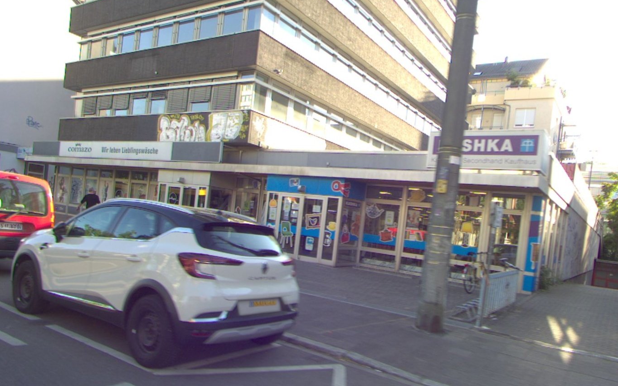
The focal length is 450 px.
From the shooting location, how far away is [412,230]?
46.3ft

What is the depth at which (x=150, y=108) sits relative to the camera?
888 inches

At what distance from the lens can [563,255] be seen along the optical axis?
17032 mm

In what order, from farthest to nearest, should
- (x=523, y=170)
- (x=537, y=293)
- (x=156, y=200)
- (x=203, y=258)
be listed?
(x=156, y=200)
(x=537, y=293)
(x=523, y=170)
(x=203, y=258)

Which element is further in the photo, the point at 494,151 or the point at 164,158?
the point at 164,158

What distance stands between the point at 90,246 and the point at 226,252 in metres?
1.71

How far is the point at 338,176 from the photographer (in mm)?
14154

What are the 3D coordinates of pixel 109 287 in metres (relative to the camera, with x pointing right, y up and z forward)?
(-2.11, -0.98, 4.87)

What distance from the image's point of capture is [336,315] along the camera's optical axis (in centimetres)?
772

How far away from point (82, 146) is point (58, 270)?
66.6ft

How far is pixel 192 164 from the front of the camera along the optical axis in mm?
18654

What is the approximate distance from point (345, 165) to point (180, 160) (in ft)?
24.1

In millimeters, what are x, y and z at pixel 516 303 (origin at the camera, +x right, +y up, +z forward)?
(5025, -2572, 10324)

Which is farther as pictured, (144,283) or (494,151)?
(494,151)

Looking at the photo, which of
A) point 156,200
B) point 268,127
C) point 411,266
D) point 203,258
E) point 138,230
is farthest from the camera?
point 156,200

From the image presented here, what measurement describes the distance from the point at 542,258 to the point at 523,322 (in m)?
4.79

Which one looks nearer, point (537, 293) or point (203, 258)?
point (203, 258)

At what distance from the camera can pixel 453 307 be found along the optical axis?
944 cm

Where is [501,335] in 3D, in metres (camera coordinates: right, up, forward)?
(3.24, -2.31, 7.15)

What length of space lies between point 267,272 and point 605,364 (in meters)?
5.04

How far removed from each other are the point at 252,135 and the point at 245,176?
176 cm

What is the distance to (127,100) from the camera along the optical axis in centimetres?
2362

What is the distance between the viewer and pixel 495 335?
23.3 feet
